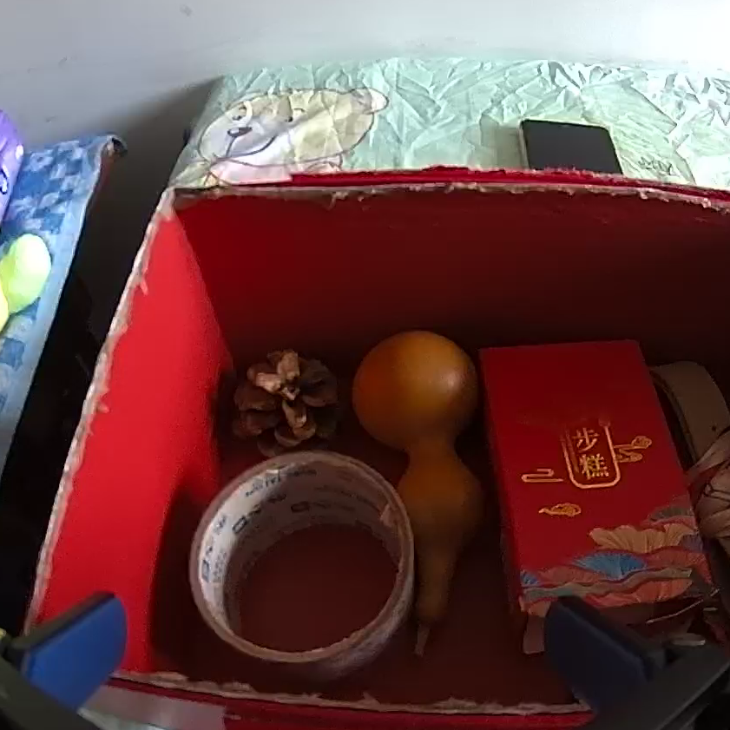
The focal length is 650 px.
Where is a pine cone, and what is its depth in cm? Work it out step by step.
Pixel: (286, 400)
Edge pixels: (237, 414), (337, 384)
Span in the image = √((337 − 237)² + (414 − 384)²) = 104 px
True span ≈ 4.9 cm
Distance from the camera = focal length × true span / span in the image = 650 × 4.9 / 104 = 30.6 cm
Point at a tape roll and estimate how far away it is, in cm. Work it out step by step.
Pixel: (290, 494)
Edge pixels: (201, 522), (412, 597)
Span in the image = √((412 − 201)² + (597 − 522)²) = 224 px
True span ≈ 8.4 cm
Distance from the camera = focal length × true span / span in the image = 650 × 8.4 / 224 = 24.4 cm
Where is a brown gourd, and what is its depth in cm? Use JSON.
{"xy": [416, 384], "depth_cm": 27.6}
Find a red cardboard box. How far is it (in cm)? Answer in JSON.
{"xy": [599, 522], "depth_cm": 24.1}
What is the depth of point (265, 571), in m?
0.289
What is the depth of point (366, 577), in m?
0.284
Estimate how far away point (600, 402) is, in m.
0.271
